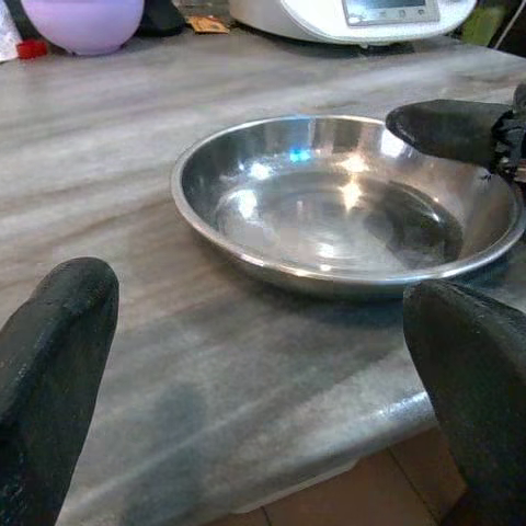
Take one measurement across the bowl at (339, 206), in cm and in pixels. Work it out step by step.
Physical size ~ 14.4 cm
Edges: (176, 206), (525, 206)
Size in the image = 525 - 176 = 349 px
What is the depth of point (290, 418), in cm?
14.3
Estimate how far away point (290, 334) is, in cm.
17.1
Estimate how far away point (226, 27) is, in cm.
60.5
